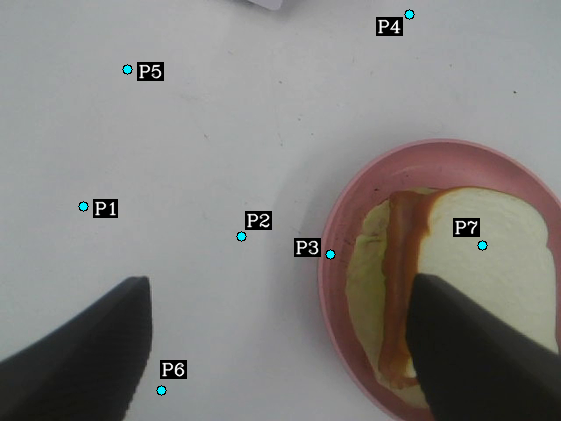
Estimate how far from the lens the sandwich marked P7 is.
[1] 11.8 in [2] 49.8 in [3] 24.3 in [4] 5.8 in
1
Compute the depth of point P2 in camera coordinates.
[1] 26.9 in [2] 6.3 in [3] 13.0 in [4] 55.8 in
3
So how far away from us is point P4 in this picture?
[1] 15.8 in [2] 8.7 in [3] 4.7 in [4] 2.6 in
1
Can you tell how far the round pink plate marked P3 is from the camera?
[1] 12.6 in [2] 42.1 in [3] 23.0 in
1
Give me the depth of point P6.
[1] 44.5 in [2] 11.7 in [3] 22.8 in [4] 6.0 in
2
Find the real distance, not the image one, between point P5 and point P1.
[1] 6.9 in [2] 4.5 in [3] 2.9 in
2
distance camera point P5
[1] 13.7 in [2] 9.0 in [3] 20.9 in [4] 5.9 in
1
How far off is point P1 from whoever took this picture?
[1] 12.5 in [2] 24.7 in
1
